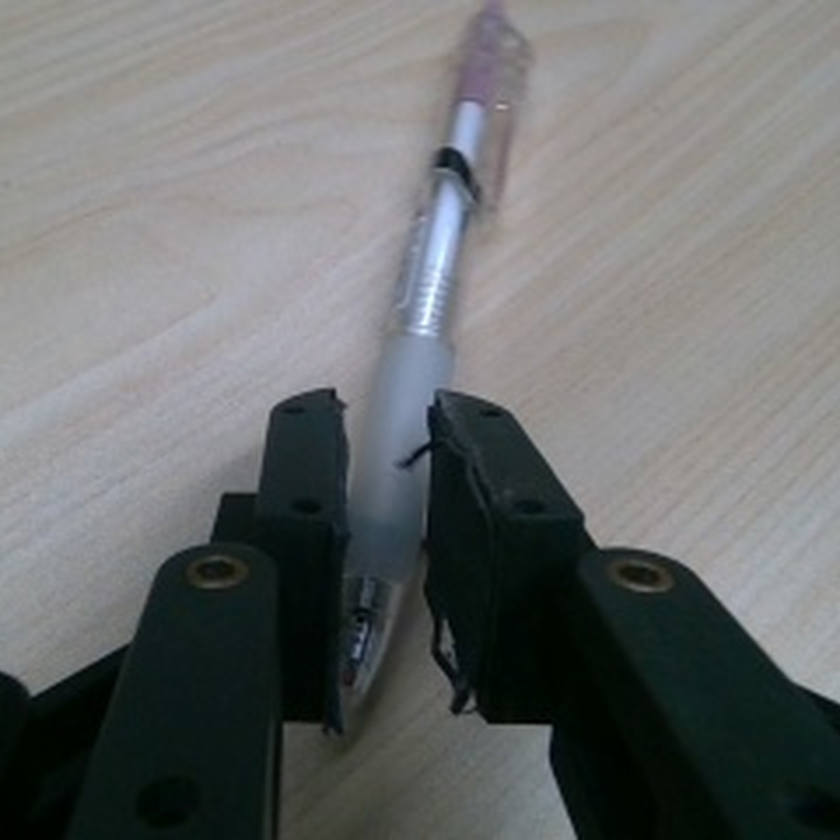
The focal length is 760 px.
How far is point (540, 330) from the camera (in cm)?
13.5
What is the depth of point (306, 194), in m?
0.146
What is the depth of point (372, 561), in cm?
9.4
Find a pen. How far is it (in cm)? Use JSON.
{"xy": [467, 166], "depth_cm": 14.5}
